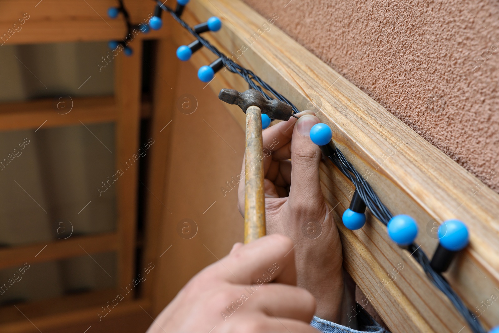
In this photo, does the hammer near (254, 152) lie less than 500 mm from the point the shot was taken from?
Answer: no
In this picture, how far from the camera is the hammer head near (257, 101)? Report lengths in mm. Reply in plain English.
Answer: It's roughly 690 mm from the lens.
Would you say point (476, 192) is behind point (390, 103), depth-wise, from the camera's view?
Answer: no
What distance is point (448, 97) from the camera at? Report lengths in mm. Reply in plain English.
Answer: It's about 601 mm away.
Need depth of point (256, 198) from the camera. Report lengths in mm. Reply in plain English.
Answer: Estimated at 595 mm.
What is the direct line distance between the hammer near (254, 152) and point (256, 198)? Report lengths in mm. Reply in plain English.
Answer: Close to 70 mm.
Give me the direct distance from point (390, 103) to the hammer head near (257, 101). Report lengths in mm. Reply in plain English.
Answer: Around 173 mm.
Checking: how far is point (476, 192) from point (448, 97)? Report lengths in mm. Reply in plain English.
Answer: roughly 112 mm
